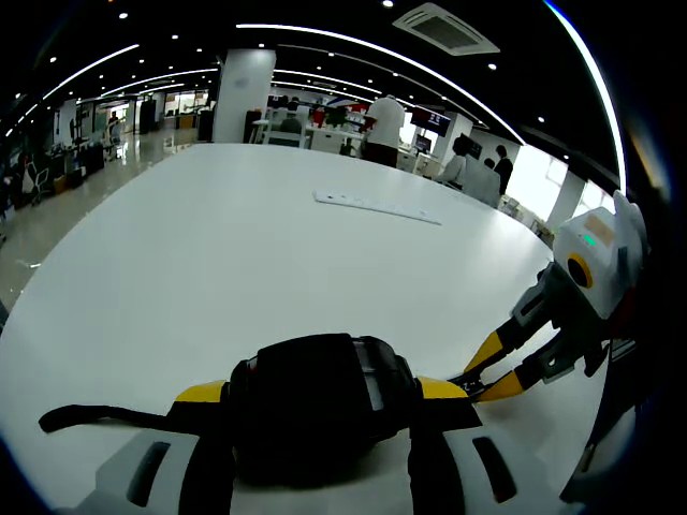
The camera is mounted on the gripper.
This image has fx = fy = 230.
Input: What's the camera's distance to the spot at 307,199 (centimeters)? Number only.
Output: 39.3
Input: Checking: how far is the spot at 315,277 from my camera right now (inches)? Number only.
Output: 9.1
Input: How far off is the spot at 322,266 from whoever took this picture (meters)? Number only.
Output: 0.249
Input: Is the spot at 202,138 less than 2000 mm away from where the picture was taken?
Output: nope
